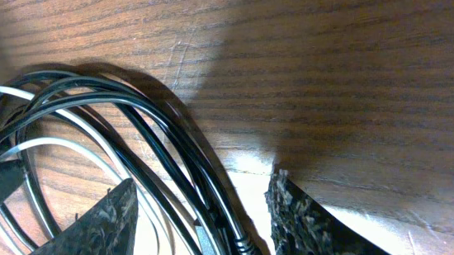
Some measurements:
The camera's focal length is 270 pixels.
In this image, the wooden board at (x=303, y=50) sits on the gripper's right.
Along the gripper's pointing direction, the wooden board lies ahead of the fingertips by 0.7 cm.
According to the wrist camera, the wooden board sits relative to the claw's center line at 5.4 cm up.
